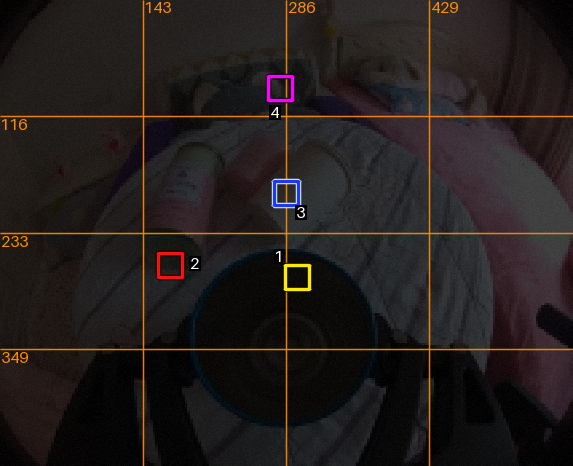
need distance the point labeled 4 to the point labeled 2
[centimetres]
88.0

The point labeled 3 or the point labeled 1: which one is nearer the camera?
point labeled 1

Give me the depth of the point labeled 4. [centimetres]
78.3

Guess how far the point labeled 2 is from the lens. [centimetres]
19.7

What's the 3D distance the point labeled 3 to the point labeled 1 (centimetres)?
11.9

